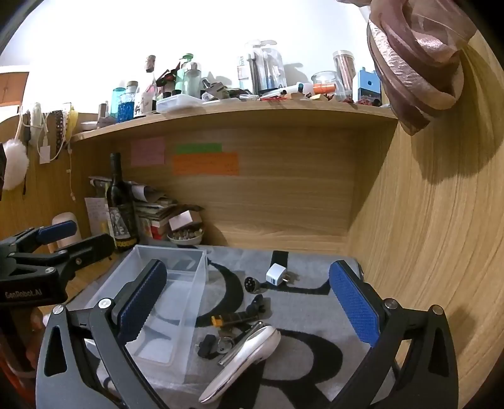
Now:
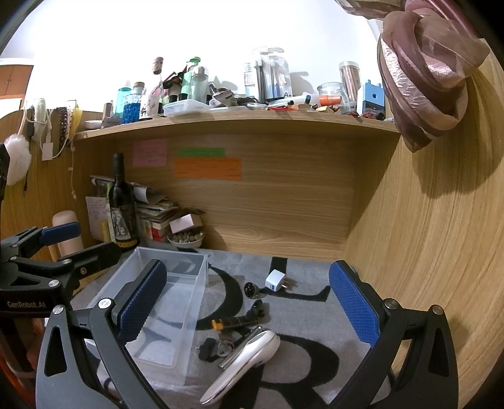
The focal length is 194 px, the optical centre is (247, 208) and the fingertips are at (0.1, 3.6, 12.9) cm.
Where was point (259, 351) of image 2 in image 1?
[259, 347]
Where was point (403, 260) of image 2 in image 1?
[405, 251]
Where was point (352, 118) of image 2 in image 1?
[347, 105]
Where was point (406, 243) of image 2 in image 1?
[408, 232]
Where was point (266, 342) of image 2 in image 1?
[266, 338]
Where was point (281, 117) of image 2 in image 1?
[274, 107]
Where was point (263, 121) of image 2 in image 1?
[256, 112]
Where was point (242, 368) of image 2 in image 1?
[241, 365]
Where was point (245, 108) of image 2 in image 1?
[238, 99]
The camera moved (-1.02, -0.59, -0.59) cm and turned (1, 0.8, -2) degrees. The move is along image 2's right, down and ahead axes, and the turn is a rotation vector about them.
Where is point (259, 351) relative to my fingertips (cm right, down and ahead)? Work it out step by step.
Match in image 1: (259, 347)
Lens distortion: too large to triangulate
Depth by eye ≈ 20.5 cm
Right of the camera ≈ 1.7 cm
Down from the camera ≈ 19.1 cm
From the fingertips = (right, down, depth) − fingertips = (1.7, 19.1, 20.5) − (0.1, 3.6, 12.9) = (1.6, 15.5, 7.6) cm
Between the fingers? no
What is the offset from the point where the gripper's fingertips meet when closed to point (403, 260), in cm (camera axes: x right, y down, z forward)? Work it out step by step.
Match in image 1: (405, 251)
Lens distortion: too large to triangulate
Depth by eye ≈ 21.8 cm
Right of the camera ≈ 24.0 cm
Down from the camera ≈ 8.1 cm
From the fingertips = (right, down, depth) − fingertips = (24.0, 8.1, 21.8) − (0.1, 3.6, 12.9) = (23.9, 4.5, 8.9) cm
Between the fingers? no
